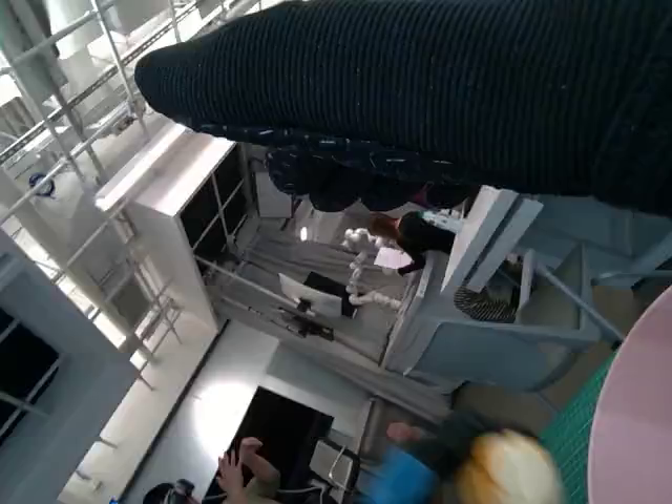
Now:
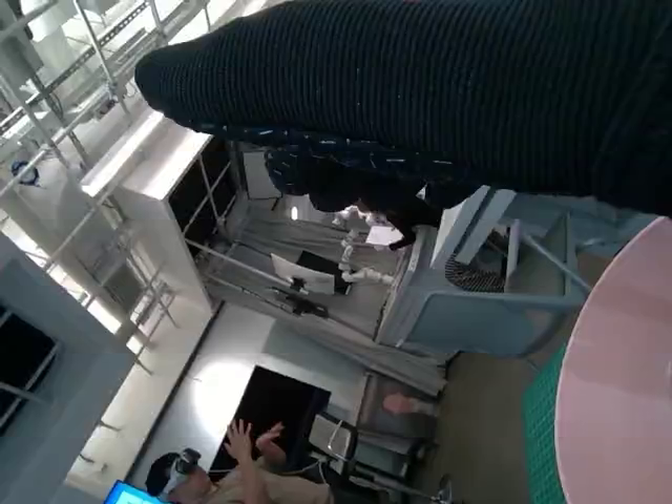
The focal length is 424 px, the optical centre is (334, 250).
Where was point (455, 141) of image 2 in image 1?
on the gripper
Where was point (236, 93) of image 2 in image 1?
on the gripper
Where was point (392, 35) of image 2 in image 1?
moved
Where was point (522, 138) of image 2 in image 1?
on the gripper
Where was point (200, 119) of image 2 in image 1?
on the gripper
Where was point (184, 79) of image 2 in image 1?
on the gripper
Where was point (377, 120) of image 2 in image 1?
on the gripper
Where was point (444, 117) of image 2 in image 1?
on the gripper
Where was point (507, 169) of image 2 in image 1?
on the gripper
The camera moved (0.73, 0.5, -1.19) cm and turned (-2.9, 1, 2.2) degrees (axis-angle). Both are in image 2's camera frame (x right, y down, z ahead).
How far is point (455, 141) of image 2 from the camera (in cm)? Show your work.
Same point in image 1: it moves with the camera, so can't triangulate
Depth by eye ≈ 6.3 cm
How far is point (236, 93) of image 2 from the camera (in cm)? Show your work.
Same point in image 1: it moves with the camera, so can't triangulate
Depth by eye ≈ 7.4 cm
